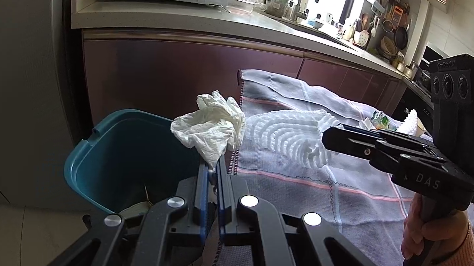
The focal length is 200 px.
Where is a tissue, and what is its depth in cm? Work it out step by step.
Position in the image: (215, 128)
Opposite edges: (197, 110), (236, 149)
Span in the image = √((236 − 197)² + (149 − 110)²) = 55 px
True span ≈ 4.1 cm
Distance = focal length × true span ÷ span in the image = 200 × 4.1 ÷ 55 = 14.9 cm
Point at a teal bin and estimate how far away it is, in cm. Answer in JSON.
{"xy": [132, 150], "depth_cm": 34.9}
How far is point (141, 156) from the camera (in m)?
0.360
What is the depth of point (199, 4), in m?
0.699
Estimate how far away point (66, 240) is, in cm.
54.3
